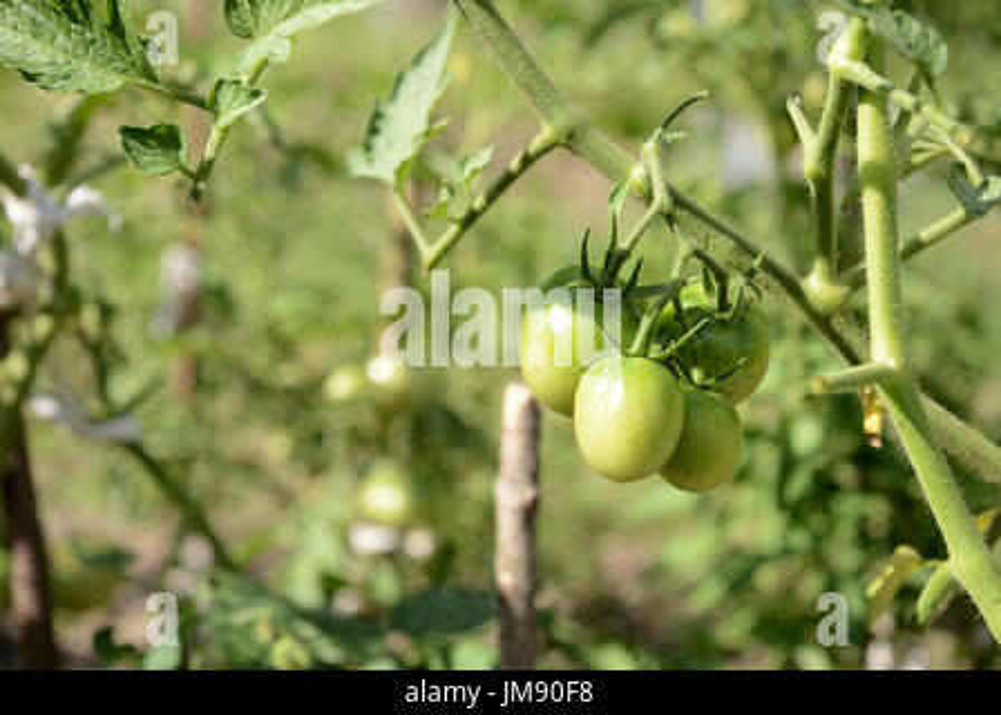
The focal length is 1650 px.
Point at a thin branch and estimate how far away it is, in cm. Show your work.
Pixel: (485, 199)
Edge pixels: (423, 260), (553, 132)
Size in the image = √((553 - 423)² + (260 - 132)²) = 182 px
Physical size ≈ 5.9 cm
Depth = focal length × physical size / size in the image = 1650 × 5.9 / 182 = 53.5 cm
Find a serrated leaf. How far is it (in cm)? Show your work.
Pixel: (405, 112)
Edge pixels: (369, 177), (454, 16)
Size in the image = √((454 - 369)² + (177 - 16)²) = 182 px
Physical size ≈ 6.4 cm
Depth = focal length × physical size / size in the image = 1650 × 6.4 / 182 = 58.0 cm
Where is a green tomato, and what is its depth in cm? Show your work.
Pixel: (566, 338)
Edge pixels: (541, 401), (579, 273)
Size in the image = √((579 - 541)² + (401 - 273)²) = 134 px
Physical size ≈ 4.2 cm
Depth = focal length × physical size / size in the image = 1650 × 4.2 / 134 = 51.7 cm
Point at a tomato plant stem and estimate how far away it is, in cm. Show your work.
Pixel: (825, 177)
Edge pixels: (821, 280), (854, 21)
Size in the image = √((854 - 821)² + (280 - 21)²) = 261 px
Physical size ≈ 8.2 cm
Depth = focal length × physical size / size in the image = 1650 × 8.2 / 261 = 51.8 cm
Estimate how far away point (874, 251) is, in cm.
51.1
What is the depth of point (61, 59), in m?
0.48
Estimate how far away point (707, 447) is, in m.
0.52
